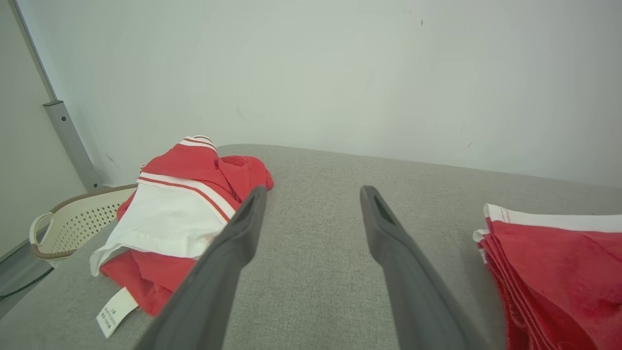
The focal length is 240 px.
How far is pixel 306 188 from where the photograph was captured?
0.324 metres

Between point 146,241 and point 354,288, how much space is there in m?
0.187

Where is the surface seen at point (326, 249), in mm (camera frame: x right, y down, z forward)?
(18, 66, 235)

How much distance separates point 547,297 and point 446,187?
0.211m

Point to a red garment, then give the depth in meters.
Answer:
(559,271), 0.165 meters

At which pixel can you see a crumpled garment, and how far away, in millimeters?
[179,214], 234 millimeters

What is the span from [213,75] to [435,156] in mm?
564

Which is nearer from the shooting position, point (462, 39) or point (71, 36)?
point (462, 39)

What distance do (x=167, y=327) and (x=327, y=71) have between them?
1.760 feet

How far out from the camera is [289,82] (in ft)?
1.725

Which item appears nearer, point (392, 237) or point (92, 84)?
point (392, 237)

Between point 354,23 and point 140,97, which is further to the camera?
point 140,97

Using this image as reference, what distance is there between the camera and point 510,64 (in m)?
0.446

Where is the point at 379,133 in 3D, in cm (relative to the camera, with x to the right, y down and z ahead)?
(16.8, -12.0, 55.3)

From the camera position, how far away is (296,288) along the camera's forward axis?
0.202 meters

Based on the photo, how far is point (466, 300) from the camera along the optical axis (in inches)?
7.65

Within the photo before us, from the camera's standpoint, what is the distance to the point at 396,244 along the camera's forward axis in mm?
74

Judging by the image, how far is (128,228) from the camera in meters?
0.219

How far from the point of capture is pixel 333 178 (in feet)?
1.151
